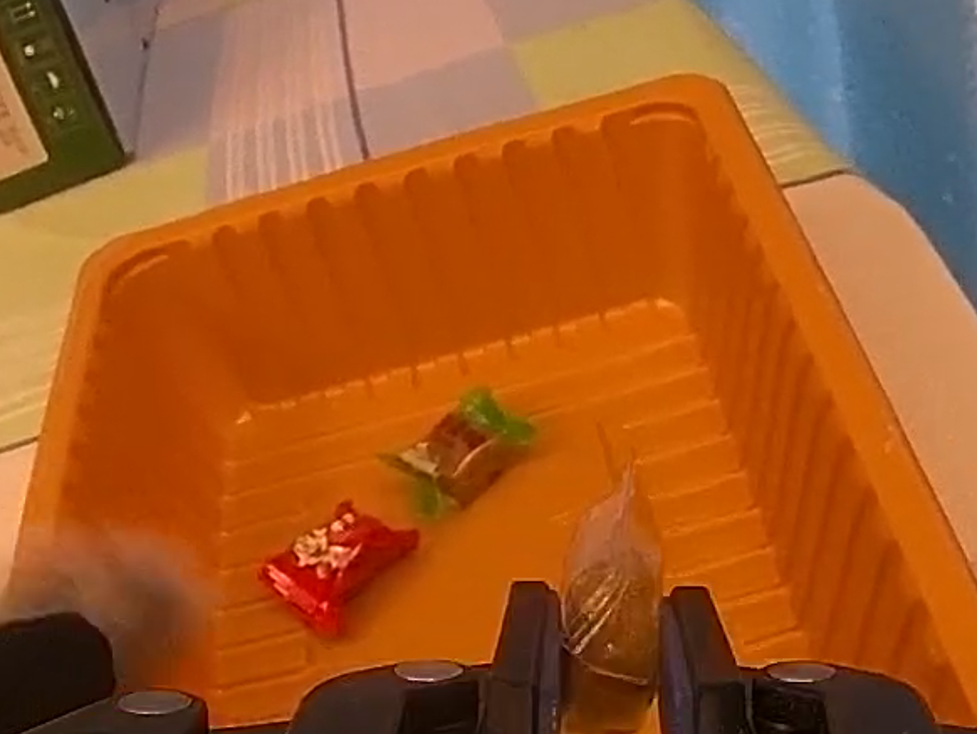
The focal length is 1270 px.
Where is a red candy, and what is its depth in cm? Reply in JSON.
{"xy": [334, 560], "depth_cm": 33.8}
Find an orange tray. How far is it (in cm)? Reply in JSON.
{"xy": [613, 264], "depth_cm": 41.4}
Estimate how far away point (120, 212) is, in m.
0.546
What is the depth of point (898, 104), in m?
0.940
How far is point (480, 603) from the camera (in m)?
0.340
